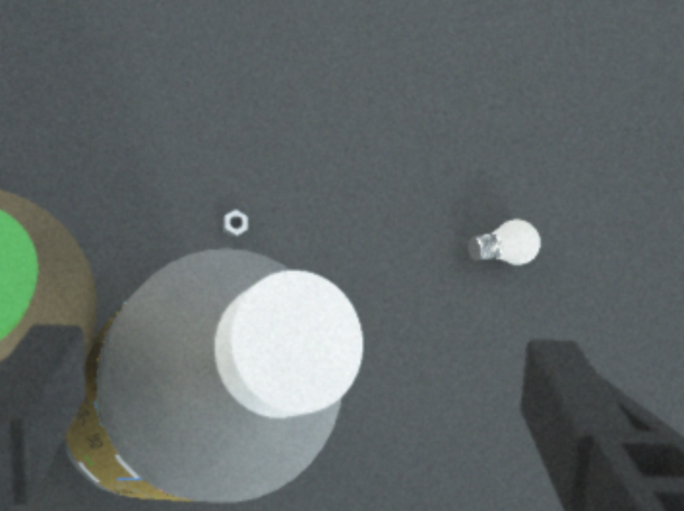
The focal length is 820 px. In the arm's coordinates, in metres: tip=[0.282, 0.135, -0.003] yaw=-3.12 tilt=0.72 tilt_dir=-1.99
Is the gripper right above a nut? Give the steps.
Nut: at (227, 225)
Where the gripper would land if lowered vertically: (187, 408)
Error right in the picture ≈ 0.041 m
Error up in the picture ≈ 0.088 m
Picture right, in the arm's axes = (cos(yaw), sin(yaw)) = (cos(-3.12), sin(-3.12)) = (-1.000, -0.022)
Picture up, in the arm's axes = (-sin(yaw), cos(yaw)) = (0.022, -1.000)
Move = error right × picture right + error up × picture up = 0.041 × (-1.000, -0.022) + 0.088 × (0.022, -1.000) = (-0.039, -0.089) m
Goal = tip + move = (0.282, 0.135) + (-0.039, -0.089) = (0.243, 0.046) m
Distance to move = √((-0.039)² + (-0.089)²) = 0.097 m
Lined up (within 0.02 m)? 0.097 ≥ 0.02, so no
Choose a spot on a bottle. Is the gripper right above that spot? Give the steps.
Bottle: at (190, 376)
Where the gripper would land if lowered vertically: (187, 408)
Error right in the picture ≈ -0.001 m
Error up in the picture ≈ 0.007 m
Picture right, in the arm's axes = (cos(yaw), sin(yaw)) = (cos(-3.12), sin(-3.12)) = (-1.000, -0.022)
Picture up, in the arm's axes = (-sin(yaw), cos(yaw)) = (0.022, -1.000)
Move = error right × picture right + error up × picture up = -0.001 × (-1.000, -0.022) + 0.007 × (0.022, -1.000) = (0.001, -0.007) m
Goal = tip + move = (0.282, 0.135) + (0.001, -0.007) = (0.283, 0.128) m
Distance to move = √(0.001² + (-0.007)²) = 0.007 m
Lined up (within 0.02 m)? 0.007 < 0.02, so yes
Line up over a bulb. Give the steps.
Bulb: at (506, 242)
Where the gripper would land if lowered vertically: (187, 408)
Error right in the picture ≈ 0.175 m
Error up in the picture ≈ 0.095 m
Picture right, in the arm's axes = (cos(yaw), sin(yaw)) = (cos(-3.12), sin(-3.12)) = (-1.000, -0.022)
Picture up, in the arm's axes = (-sin(yaw), cos(yaw)) = (0.022, -1.000)
Move = error right × picture right + error up × picture up = 0.175 × (-1.000, -0.022) + 0.095 × (0.022, -1.000) = (-0.173, -0.099) m
Goal = tip + move = (0.282, 0.135) + (-0.173, -0.099) = (0.109, 0.036) m
Distance to move = √((-0.173)² + (-0.099)²) = 0.199 m
Already lined up (within 0.02 m)? 0.199 ≥ 0.02, so no
